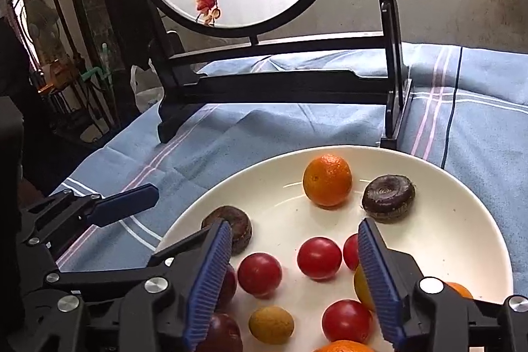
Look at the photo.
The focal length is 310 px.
If the image is split into two equal columns numbered 0 and 1 from the left, which holds the white plate @ [449, 230], column 1 or column 0? -> column 1
Looking at a transparency of this image from the side where it reads correctly, is the white plate @ [449, 230] to the right or left? -> right
